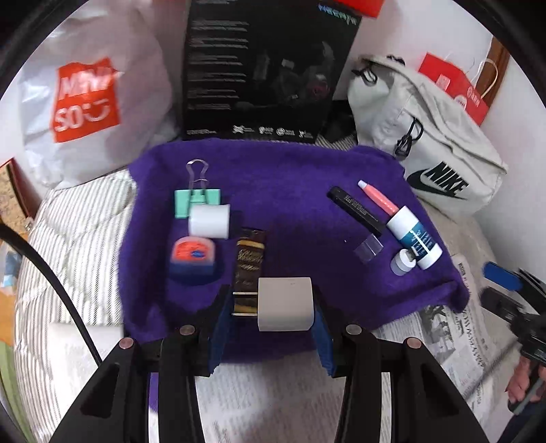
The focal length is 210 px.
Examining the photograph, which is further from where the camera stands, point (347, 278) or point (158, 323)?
point (347, 278)

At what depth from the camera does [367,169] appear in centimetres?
26.6

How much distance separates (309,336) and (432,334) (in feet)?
0.526

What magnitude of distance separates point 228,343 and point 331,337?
0.299 feet

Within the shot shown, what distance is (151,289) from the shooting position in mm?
130

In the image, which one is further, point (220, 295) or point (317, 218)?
point (317, 218)

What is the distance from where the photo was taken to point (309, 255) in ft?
0.620

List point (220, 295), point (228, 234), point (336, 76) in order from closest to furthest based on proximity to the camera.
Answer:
point (220, 295)
point (228, 234)
point (336, 76)

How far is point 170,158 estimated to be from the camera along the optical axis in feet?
0.633

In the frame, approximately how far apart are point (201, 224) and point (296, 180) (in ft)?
0.435

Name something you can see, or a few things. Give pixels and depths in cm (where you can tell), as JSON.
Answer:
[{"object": "white Miniso bag", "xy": [89, 102]}, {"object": "mint binder clip", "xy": [196, 201]}, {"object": "white charger cube", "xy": [285, 303], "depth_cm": 10.1}, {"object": "orange lid", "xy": [194, 258], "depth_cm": 14.5}, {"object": "clear cap", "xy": [369, 246]}, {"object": "black stick", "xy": [355, 208], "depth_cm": 22.2}]

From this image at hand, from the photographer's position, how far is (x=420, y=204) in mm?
231

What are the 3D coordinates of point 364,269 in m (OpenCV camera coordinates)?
(0.095, 0.032, 0.192)

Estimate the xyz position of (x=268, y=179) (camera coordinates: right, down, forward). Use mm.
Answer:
(-1, -66, 234)

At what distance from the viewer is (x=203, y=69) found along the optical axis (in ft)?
0.583

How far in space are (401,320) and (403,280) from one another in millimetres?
45

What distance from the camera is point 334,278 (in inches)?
7.11

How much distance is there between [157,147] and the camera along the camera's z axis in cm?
18.8
